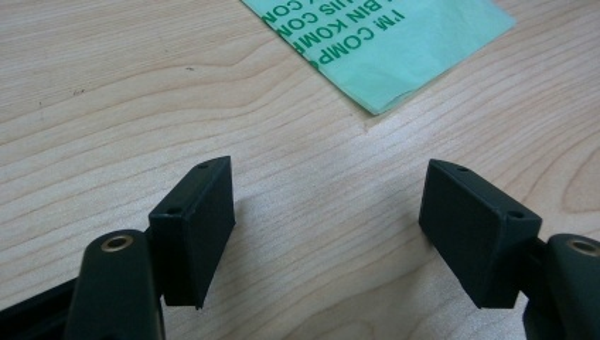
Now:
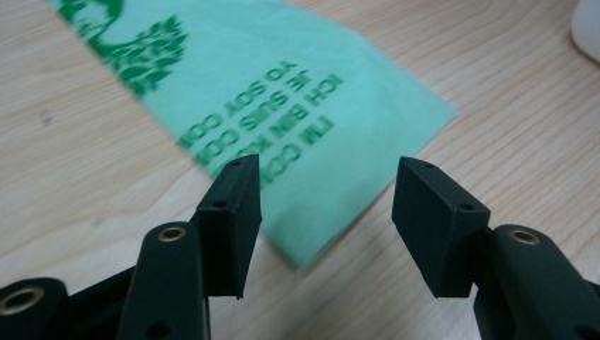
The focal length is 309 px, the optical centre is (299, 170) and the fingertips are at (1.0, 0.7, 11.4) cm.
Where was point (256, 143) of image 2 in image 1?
[334, 24]
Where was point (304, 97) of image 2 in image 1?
out of view
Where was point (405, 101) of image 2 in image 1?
[468, 9]
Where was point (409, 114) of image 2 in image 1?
[472, 19]
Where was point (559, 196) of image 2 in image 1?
out of view
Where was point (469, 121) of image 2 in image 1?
[526, 32]
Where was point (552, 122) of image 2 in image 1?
out of view
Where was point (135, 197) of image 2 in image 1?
[223, 55]
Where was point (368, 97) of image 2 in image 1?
[436, 0]
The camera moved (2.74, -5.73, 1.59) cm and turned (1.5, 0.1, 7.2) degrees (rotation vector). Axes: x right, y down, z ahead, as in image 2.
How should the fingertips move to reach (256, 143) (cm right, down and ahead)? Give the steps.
Match in image 1: (334, 24)
Lens distortion: small
With the camera's turn undone = (334, 24) rotated by (-1.5, -0.1, -7.2) degrees = (315, 31)
Shift in y = 31 - 143 = -112 px
Pixels from centre = 31 - 170 = -139 px
Depth = (focal length · move down - pixels from centre · move ahead) / shift = (309 · (-5.73) - (-139) · 1.59) / (-112) = (-1770.57 - (-221.01)) / (-112) = -1549.56 / (-112) = 13.8 cm
Right of the camera = (x - centre x) · depth / focal length = (256 - 299) · 13.8 / 309 = -1.9 cm
Down from the camera = (y - centre y) · depth / focal length = (143 - 170) · 13.8 / 309 = -1.2 cm
From the fingertips = (right, down, depth) - fingertips = (-1.9, -1.2, 13.8) - (1.0, 0.7, 11.4) = (-2.9, -1.9, 2.4) cm
Between the fingers? no
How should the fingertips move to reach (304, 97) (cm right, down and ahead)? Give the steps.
Match in image 1: out of view, so can't triangulate
Estimated depth ≈ 15.1 cm
Right of the camera = (x - centre x) · depth / focal length = (304 - 299) · 15.1 / 309 = 0.2 cm
Down from the camera = (y - centre y) · depth / focal length = (97 - 170) · 15.1 / 309 = -3.6 cm
From the fingertips = (right, down, depth) - fingertips = (0.2, -3.6, 15.1) - (1.0, 0.7, 11.4) = (-0.8, -4.3, 3.7) cm
Between the fingers? no
